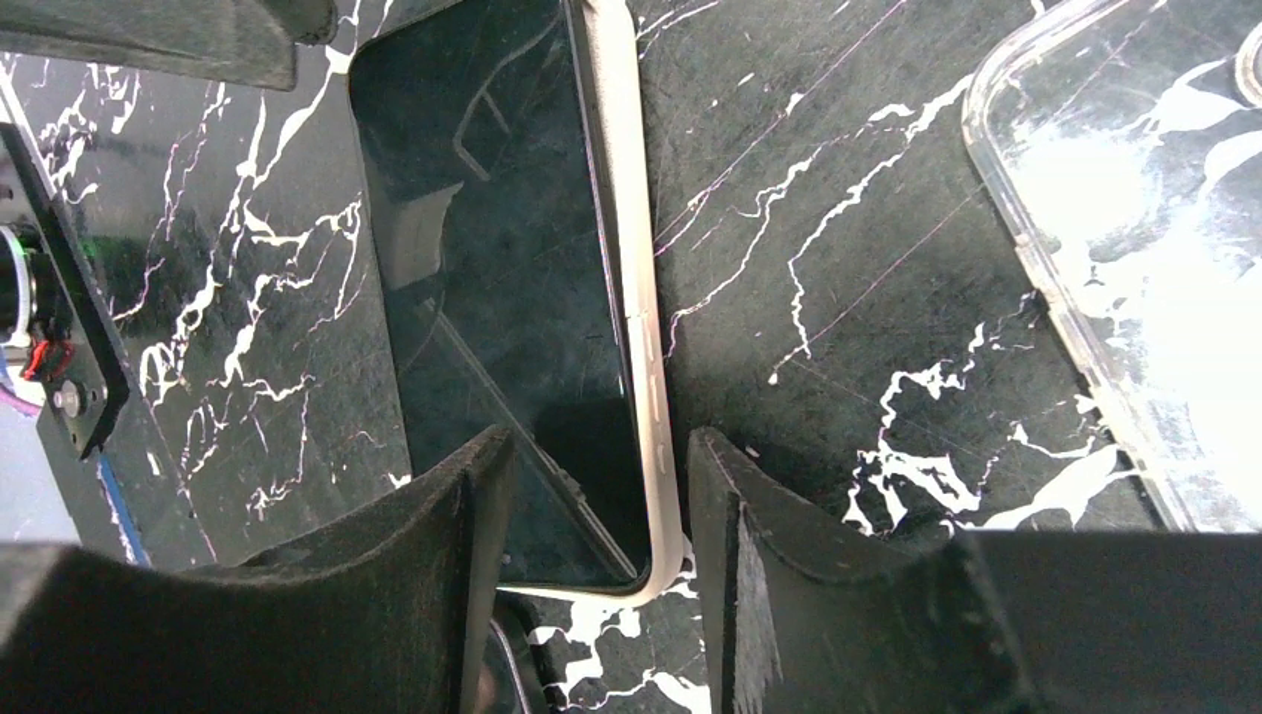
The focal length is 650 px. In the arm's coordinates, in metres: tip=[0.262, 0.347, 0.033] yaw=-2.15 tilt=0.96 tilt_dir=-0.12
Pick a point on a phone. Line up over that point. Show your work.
Phone: at (497, 88)
Where the gripper would land: (605, 438)
Error right in the image ≈ -0.029 m
Error up in the image ≈ 0.085 m
Image right, in the arm's axes = (cos(yaw), sin(yaw)) = (cos(-2.15), sin(-2.15)) = (-0.547, -0.837)
Image up, in the arm's axes = (-sin(yaw), cos(yaw)) = (0.837, -0.547)
Move = error right * image right + error up * image up = -0.029 * (-0.547, -0.837) + 0.085 * (0.837, -0.547) = (0.087, -0.022) m
Target = tip + move = (0.262, 0.347) + (0.087, -0.022) = (0.349, 0.325) m
Length of the move = sqrt(0.087^2 + (-0.022)^2) = 0.090 m
Lined up before the move (within 0.02 m)? 0.090 >= 0.02, so no
